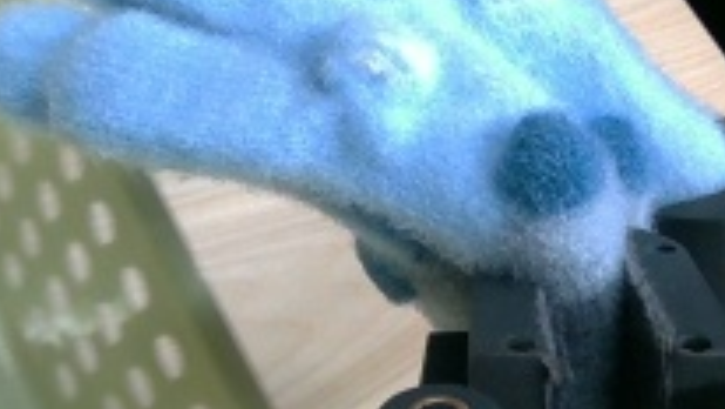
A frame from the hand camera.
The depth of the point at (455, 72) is 94 millimetres.
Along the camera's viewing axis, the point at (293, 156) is 89 millimetres out.
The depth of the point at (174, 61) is 90 millimetres.
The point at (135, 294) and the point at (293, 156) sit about 82 millimetres from each other.
